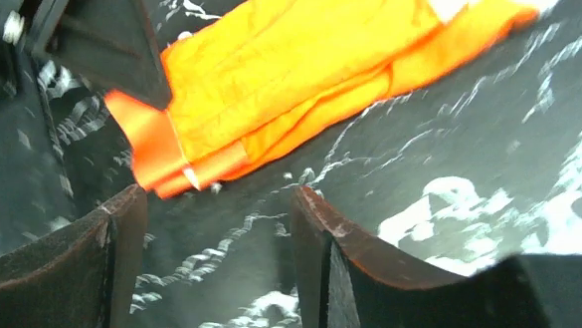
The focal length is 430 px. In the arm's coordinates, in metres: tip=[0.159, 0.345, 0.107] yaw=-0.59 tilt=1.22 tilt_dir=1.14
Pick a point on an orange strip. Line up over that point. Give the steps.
Orange strip: pixel (313, 69)
Going straight down, the gripper lands at: (290, 227)
Error right in the picture: about 0.024 m
Error up in the picture: about 0.076 m
Picture right, in the arm's axes = (cos(yaw), sin(yaw)) = (cos(-0.59), sin(-0.59)) = (0.831, -0.556)
Picture up, in the arm's axes = (-sin(yaw), cos(yaw)) = (0.556, 0.831)
Move = error right * picture right + error up * picture up = 0.024 * (0.831, -0.556) + 0.076 * (0.556, 0.831) = (0.062, 0.050) m
Goal = tip + move = (0.159, 0.345) + (0.062, 0.050) = (0.221, 0.395) m
Length of the move = sqrt(0.062^2 + 0.050^2) = 0.080 m
Lined up before the move (within 0.02 m)? 0.080 >= 0.02, so no
